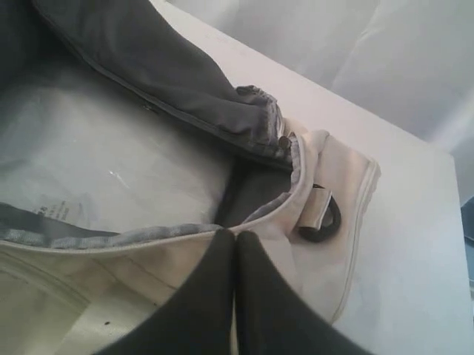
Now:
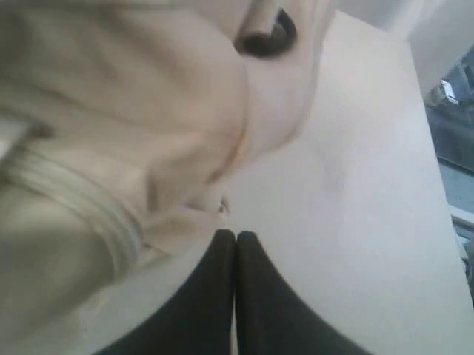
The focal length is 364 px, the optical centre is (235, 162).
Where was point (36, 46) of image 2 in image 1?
[168, 259]
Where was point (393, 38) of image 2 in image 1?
[435, 155]
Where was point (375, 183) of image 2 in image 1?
[402, 313]
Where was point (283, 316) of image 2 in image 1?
on the gripper
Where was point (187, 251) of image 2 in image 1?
out of view
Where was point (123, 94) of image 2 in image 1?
hidden
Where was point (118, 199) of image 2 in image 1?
out of view
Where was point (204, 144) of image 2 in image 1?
hidden
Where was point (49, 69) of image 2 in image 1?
[172, 271]
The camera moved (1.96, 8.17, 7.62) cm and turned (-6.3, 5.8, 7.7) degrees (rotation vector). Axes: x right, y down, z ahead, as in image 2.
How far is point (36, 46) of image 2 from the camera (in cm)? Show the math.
Same point in image 1: (168, 259)
Lens distortion: small
Without the rotation = (168, 259) rotated by (6.3, -5.8, -7.7) degrees = (142, 229)
Disparity in y = 229 - 46 = 183 px
Pixels from centre = 229 - 162 = 67 px
Depth = (focal length * move down - pixels from centre * move ahead) / disparity = (364 * 8.17 - 67 * 7.62) / 183 = (2973.88 - 510.54) / 183 = 2463.34 / 183 = 13.5 cm
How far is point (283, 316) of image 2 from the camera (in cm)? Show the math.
Same point in image 1: it moves with the camera, so can't triangulate
Estimated depth ≈ 7.2 cm
